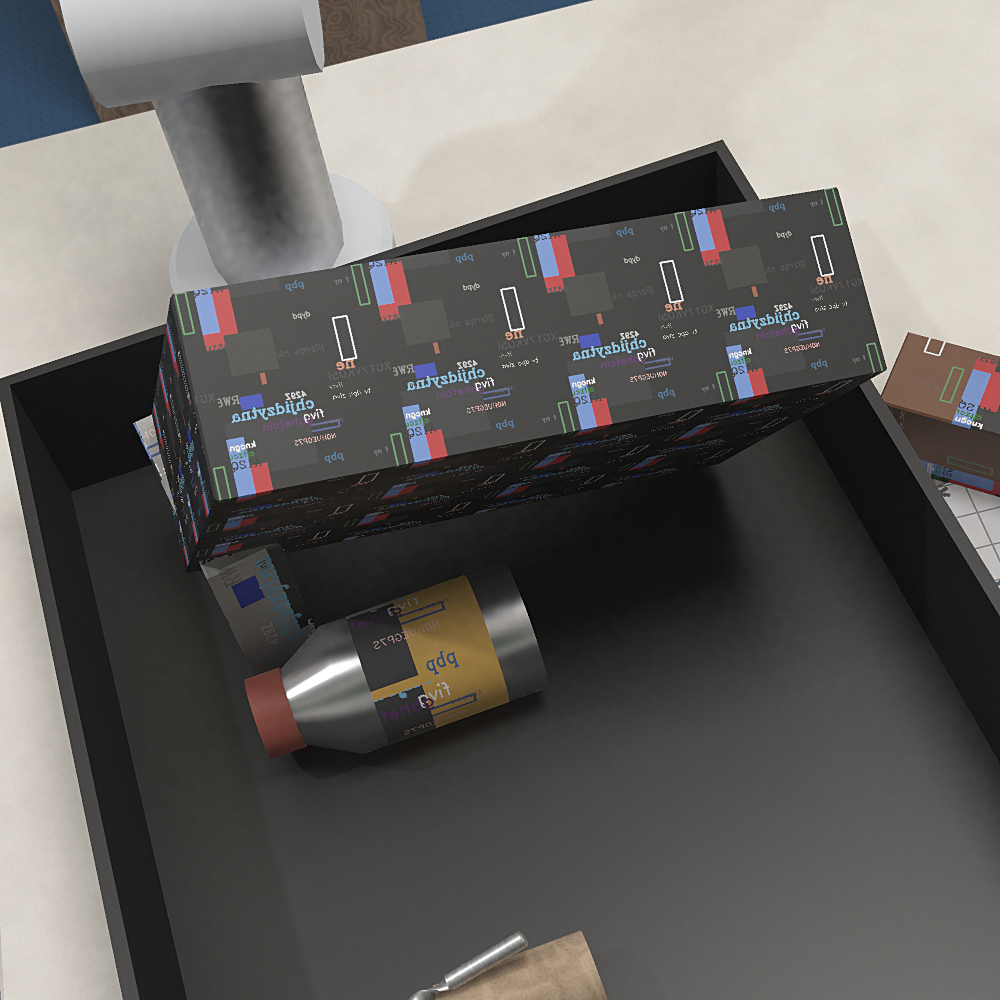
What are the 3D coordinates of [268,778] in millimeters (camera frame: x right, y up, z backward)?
(-85, -102, -617)

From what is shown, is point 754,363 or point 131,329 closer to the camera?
point 754,363

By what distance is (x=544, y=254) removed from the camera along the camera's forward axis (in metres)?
0.506

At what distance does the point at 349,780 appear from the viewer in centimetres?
61.2

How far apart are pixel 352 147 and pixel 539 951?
419 mm

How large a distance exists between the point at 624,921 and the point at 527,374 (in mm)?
197

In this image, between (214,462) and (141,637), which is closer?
(214,462)

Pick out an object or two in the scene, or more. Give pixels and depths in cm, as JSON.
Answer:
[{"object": "bottle", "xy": [402, 668], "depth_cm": 58.4}]

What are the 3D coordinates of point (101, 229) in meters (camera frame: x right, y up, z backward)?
(-0.188, 0.128, -0.796)

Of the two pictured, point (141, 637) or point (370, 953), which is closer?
point (370, 953)

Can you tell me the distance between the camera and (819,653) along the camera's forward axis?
619mm

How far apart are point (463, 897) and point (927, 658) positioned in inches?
7.42

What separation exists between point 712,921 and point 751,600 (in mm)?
126

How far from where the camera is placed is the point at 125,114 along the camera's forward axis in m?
2.191

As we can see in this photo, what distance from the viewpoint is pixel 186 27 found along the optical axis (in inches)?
23.08

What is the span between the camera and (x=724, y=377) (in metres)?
0.513

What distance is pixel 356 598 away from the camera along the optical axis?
0.656 metres

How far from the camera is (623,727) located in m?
0.611
